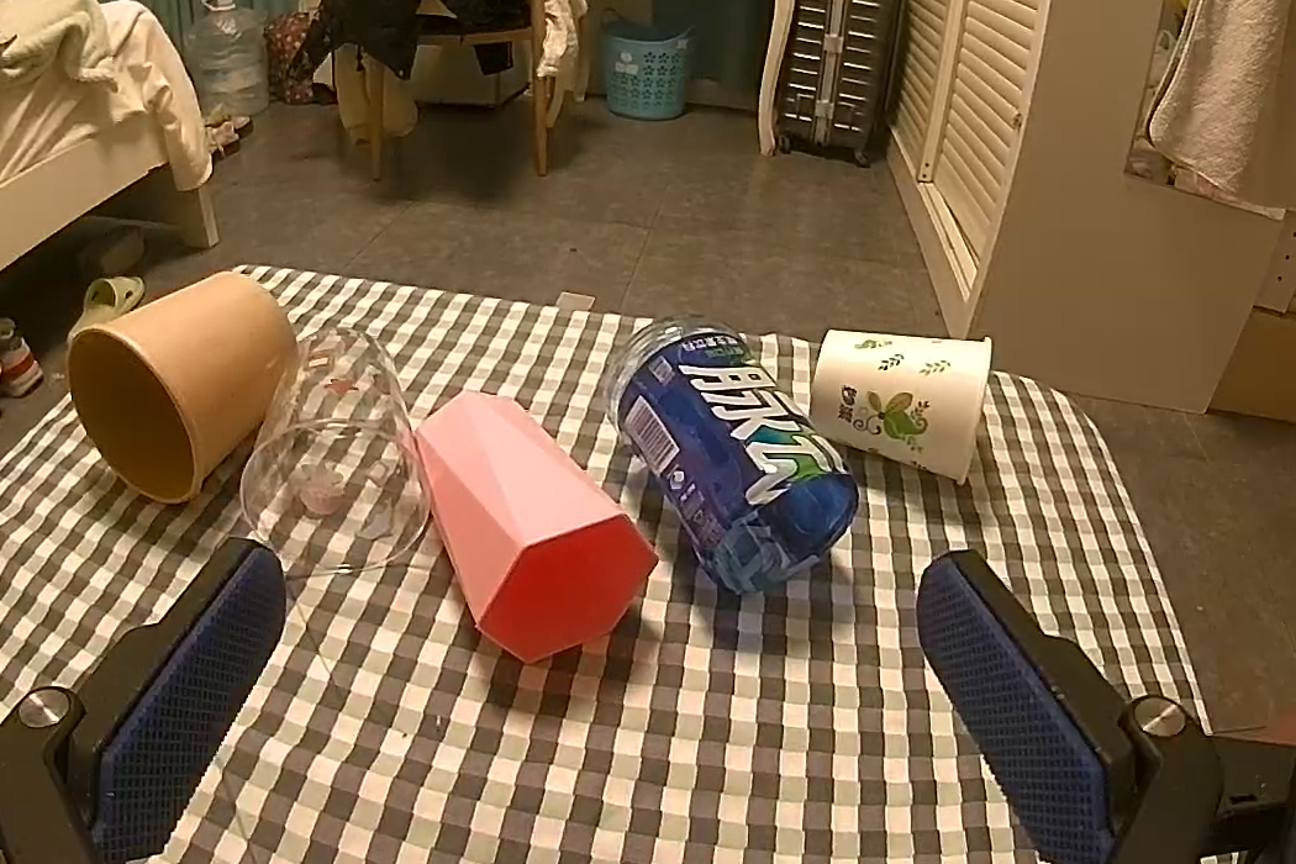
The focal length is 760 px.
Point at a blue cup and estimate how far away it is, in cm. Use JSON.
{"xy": [736, 458], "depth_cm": 26.5}
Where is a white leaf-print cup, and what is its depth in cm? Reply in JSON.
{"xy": [902, 402], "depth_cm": 32.4}
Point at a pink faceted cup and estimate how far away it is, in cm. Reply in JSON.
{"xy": [532, 526], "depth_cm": 23.4}
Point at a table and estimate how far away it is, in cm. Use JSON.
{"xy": [606, 834], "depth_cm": 19.8}
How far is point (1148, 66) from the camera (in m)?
0.93
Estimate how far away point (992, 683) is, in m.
0.08
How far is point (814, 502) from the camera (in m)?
0.26
